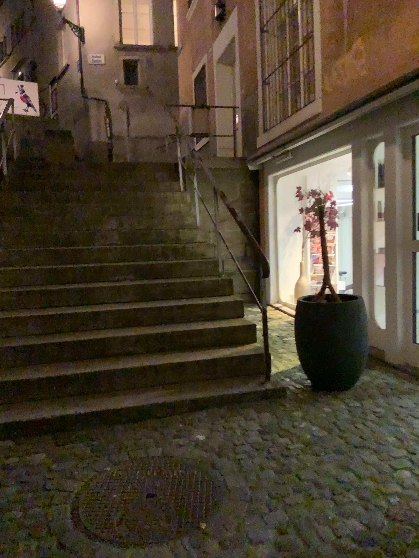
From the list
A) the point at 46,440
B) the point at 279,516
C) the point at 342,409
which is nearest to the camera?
the point at 279,516

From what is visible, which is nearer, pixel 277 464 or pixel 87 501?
pixel 87 501

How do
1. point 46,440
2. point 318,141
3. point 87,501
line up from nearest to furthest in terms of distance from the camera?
point 87,501 < point 46,440 < point 318,141

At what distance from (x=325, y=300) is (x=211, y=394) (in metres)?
1.07

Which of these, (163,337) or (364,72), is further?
(364,72)

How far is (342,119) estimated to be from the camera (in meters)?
4.28

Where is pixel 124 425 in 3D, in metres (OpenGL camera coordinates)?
(-0.54, -0.98, -2.97)

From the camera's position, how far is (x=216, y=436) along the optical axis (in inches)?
110

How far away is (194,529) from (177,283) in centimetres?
268

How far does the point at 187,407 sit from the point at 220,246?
6.11ft

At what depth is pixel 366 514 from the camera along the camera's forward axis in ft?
6.49

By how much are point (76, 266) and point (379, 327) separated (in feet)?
9.60

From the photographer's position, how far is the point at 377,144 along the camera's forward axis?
403cm

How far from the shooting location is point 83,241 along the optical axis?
484cm

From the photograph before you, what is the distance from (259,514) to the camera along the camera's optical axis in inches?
80.5

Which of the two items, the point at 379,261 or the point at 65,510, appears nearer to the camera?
the point at 65,510

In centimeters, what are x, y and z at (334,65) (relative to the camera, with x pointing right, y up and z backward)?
(122, 202, -450)

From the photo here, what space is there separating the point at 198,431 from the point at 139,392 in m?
0.59

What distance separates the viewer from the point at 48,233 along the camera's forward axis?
16.1 ft

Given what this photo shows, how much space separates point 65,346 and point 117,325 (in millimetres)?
471

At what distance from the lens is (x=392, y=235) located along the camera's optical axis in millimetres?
3926

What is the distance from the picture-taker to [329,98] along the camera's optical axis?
14.7 feet

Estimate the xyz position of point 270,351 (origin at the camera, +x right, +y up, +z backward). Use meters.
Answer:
(0.60, -0.76, -4.49)
